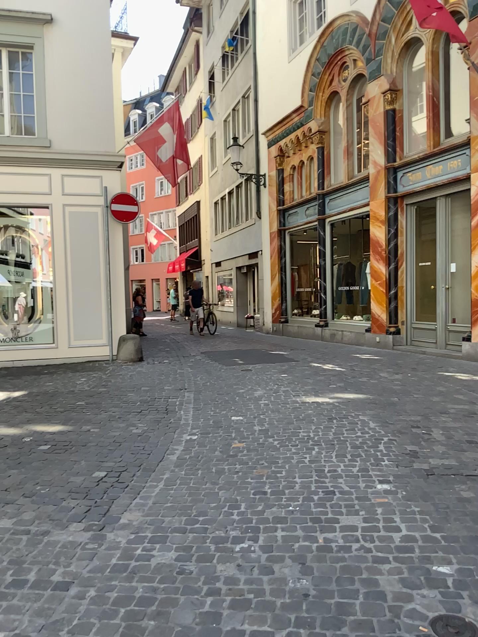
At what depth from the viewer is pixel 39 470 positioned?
3953 millimetres

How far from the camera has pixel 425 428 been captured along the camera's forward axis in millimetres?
4672

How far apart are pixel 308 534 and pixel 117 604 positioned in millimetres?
1036

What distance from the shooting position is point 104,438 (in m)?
4.72

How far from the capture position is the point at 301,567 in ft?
8.14

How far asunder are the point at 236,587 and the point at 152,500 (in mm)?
1178

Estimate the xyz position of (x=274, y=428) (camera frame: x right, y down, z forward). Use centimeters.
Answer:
(31, 103, 488)

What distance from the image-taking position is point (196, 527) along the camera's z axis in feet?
9.67

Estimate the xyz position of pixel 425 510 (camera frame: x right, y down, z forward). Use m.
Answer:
(1.07, 1.11, 3.05)

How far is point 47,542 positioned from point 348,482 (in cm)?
188

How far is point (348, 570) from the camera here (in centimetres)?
245

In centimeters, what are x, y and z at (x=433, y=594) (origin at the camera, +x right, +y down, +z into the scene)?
(82, 118, 225)

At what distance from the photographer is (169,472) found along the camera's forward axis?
389 cm

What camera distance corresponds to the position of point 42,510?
3.26 metres

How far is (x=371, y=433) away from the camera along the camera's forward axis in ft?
15.0
